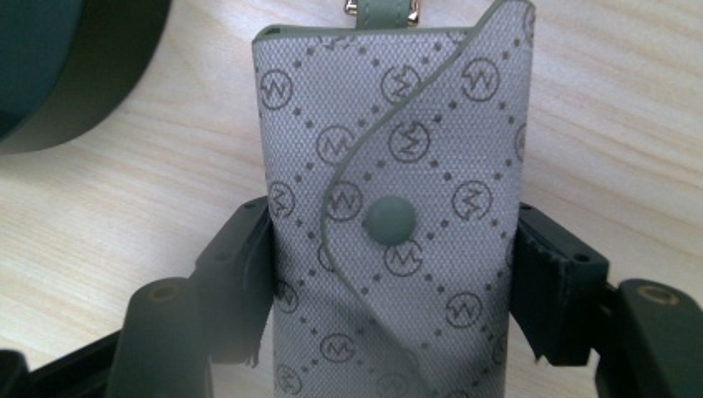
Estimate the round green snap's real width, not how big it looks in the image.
10 mm.
